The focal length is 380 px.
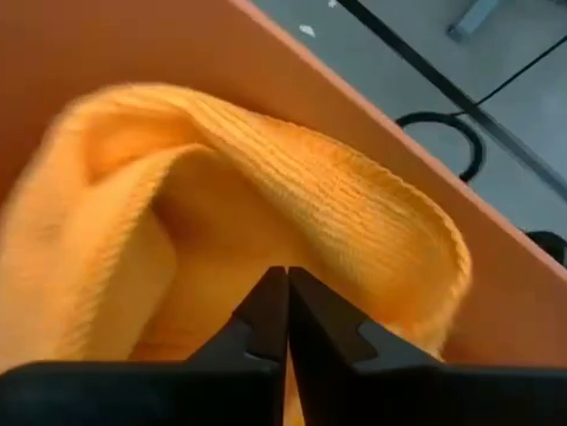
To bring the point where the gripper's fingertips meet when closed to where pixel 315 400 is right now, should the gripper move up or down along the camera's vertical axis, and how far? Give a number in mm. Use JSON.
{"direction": "down", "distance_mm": 19}

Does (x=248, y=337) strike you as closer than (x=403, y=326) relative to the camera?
Yes

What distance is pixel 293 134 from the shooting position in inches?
3.87

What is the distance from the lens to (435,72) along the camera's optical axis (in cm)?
148.3

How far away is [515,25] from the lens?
1711mm

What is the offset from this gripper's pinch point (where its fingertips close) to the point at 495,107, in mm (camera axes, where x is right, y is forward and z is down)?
(810, 1431, -426)

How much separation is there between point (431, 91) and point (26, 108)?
5.033 feet

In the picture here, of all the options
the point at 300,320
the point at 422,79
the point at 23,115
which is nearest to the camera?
the point at 300,320

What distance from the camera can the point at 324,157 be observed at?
9.8 centimetres

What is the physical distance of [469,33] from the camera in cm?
154.3

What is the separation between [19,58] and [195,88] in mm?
48

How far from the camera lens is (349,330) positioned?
0.230 feet

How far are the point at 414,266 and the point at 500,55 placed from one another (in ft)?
6.119

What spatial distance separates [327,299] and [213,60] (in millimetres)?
63

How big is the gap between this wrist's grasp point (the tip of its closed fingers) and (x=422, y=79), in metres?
1.524

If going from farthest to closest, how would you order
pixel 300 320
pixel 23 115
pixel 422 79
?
1. pixel 422 79
2. pixel 23 115
3. pixel 300 320

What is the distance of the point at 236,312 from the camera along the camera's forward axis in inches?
2.96

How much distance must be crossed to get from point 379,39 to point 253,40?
152.7 cm

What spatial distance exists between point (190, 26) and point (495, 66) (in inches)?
71.99

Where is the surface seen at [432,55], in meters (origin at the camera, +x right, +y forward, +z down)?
(0.565, 1.508, -0.600)

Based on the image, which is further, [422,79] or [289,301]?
[422,79]

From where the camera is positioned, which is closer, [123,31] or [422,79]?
[123,31]

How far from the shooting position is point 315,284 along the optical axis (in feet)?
0.306

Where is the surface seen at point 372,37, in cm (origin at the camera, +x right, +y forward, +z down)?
(32.3, 143.5, -64.2)

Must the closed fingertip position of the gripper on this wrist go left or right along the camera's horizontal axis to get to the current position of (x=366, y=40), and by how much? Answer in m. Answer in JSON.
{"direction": "right", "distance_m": 0.297}

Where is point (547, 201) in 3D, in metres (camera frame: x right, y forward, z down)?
(0.972, 1.490, -0.041)

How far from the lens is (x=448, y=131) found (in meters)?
1.274
